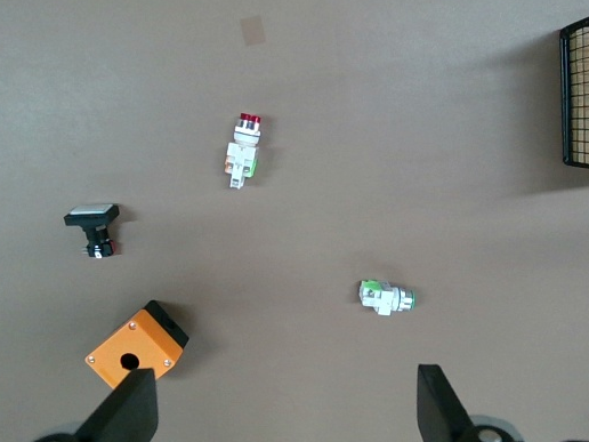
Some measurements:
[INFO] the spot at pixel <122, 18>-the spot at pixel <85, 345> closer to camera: the spot at pixel <122, 18>
